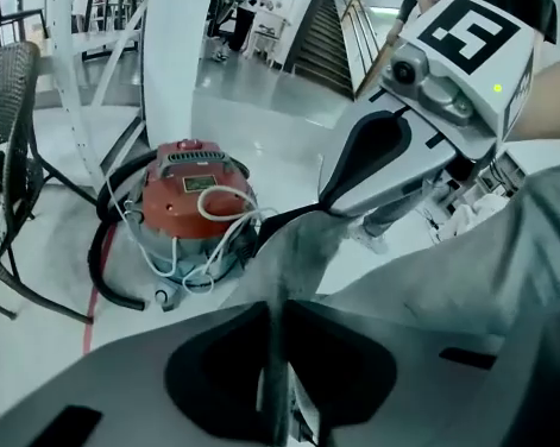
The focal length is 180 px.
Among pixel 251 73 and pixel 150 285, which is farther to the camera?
pixel 251 73

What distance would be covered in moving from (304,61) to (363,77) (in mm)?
1031

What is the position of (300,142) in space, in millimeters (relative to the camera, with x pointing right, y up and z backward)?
(146, 571, -1186)

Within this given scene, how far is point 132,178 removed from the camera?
0.72 metres

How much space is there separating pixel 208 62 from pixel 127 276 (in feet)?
6.32

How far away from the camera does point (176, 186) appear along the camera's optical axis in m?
0.29

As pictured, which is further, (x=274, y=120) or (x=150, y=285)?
(x=274, y=120)

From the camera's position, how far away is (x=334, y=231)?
0.510 feet

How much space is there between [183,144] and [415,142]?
42.1 cm

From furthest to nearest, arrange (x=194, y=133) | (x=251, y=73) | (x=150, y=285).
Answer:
(x=251, y=73) → (x=194, y=133) → (x=150, y=285)

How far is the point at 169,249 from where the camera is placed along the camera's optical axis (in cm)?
31.0

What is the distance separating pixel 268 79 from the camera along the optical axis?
1451mm

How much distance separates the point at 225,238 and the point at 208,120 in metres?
0.94

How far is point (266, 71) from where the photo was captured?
1.66 meters

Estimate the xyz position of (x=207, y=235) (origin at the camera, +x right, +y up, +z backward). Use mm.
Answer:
(-133, -24, -315)

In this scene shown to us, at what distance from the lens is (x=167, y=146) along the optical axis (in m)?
0.34

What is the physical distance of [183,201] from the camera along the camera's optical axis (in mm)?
278

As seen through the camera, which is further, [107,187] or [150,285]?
[150,285]

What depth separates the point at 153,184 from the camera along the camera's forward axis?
0.28 meters

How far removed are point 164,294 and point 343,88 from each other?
3499 mm

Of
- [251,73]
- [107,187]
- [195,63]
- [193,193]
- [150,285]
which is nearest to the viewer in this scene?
[193,193]

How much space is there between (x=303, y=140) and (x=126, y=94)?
1157mm

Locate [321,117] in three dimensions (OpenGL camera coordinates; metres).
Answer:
(0.323, 0.803, -1.222)
